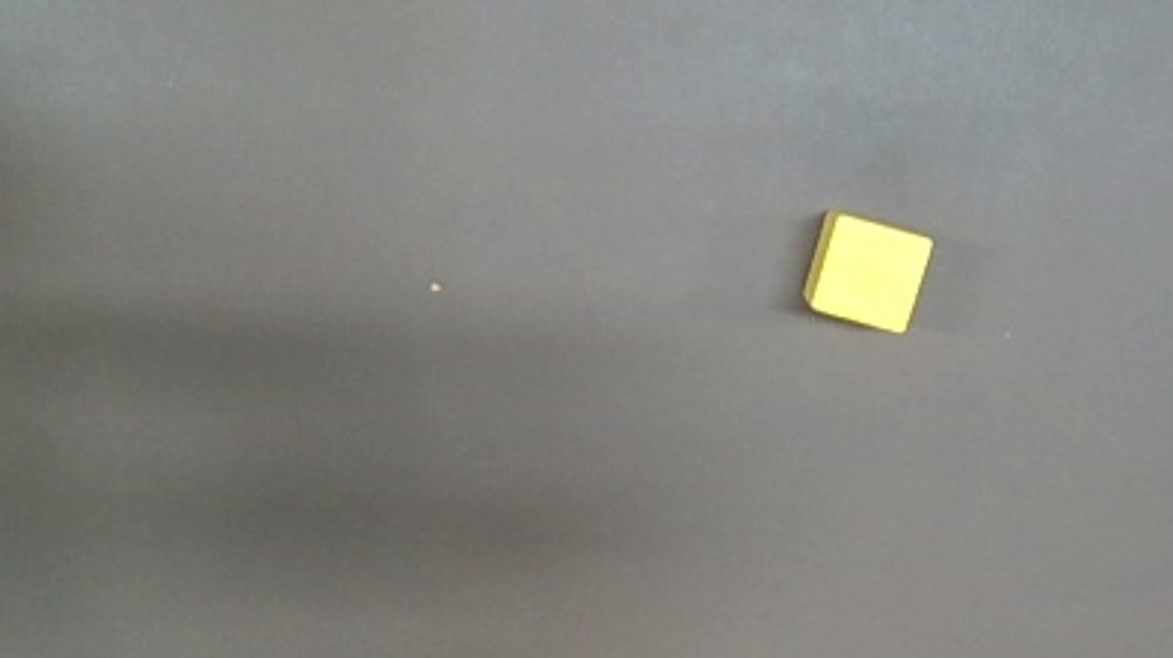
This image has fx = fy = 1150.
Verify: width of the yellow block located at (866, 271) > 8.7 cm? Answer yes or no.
No.
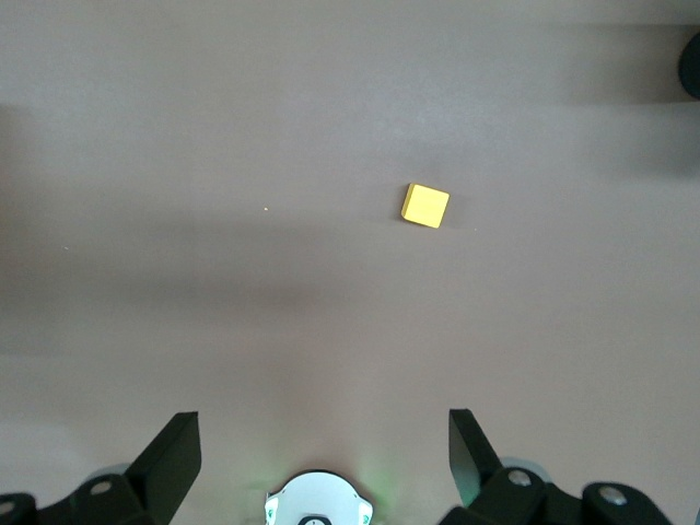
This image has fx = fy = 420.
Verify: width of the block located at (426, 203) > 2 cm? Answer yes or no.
Yes.
